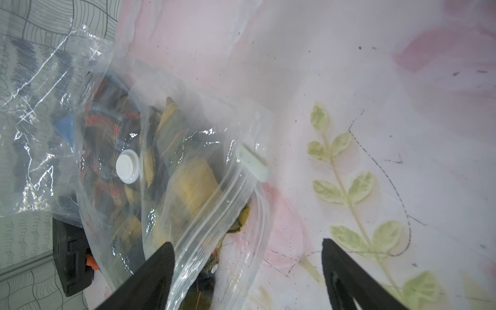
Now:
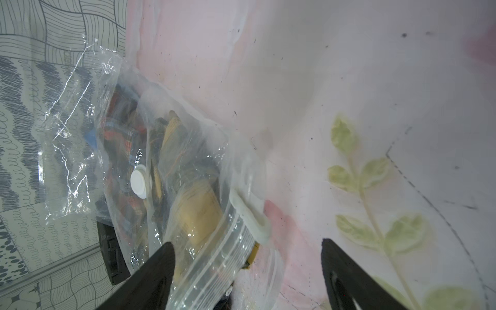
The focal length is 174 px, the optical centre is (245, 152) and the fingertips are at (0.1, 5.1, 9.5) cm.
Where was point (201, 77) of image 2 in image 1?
[200, 69]
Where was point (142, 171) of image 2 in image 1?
[130, 156]
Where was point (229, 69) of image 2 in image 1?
[228, 64]
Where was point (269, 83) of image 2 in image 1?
[263, 77]
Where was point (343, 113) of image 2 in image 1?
[319, 101]
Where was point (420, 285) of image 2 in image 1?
[371, 225]
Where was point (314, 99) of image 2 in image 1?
[298, 90]
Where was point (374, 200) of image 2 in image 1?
[340, 165]
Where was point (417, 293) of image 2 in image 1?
[369, 231]
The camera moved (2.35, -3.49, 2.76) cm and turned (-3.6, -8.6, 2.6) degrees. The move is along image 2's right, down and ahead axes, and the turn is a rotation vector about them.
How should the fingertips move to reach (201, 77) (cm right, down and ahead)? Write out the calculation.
Same point in image 1: (200, 69)
Lens distortion: small
With the camera's turn undone = (200, 69) rotated by (3.6, 8.6, -2.6) degrees = (222, 59)
Parallax in x = 222 - 201 = 21 px
Pixels from centre = 222 - 245 = -23 px
Depth = (focal length * move right - pixels from centre * move ahead) / parallax = (174 * 2.35 - (-23) * 2.76) / 21 = (408.9 - (-63.48)) / 21 = 472.38 / 21 = 22.5 cm
Right of the camera: about -5.7 cm
Down from the camera: about -9.1 cm
Offset = (right, down, depth) - fingertips = (-5.7, -9.1, 22.5) - (0.1, 5.1, 9.5) = (-5.8, -14.2, 13.0) cm
Between the fingers? no
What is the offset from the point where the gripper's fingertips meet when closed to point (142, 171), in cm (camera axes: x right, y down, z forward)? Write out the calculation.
Same point in image 1: (130, 156)
Lens distortion: small
With the camera's turn undone = (130, 156) rotated by (3.6, 8.6, -2.6) degrees = (164, 149)
Parallax in x = 164 - 142 = 22 px
Pixels from centre = 164 - 245 = -81 px
Depth = (focal length * move right - pixels from centre * move ahead) / parallax = (174 * 2.35 - (-81) * 2.76) / 22 = (408.9 - (-223.56)) / 22 = 632.46 / 22 = 28.7 cm
Right of the camera: about -17.0 cm
Down from the camera: about 3.0 cm
Offset = (right, down, depth) - fingertips = (-17.0, 3.0, 28.7) - (0.1, 5.1, 9.5) = (-17.1, -2.1, 19.2) cm
Between the fingers? no
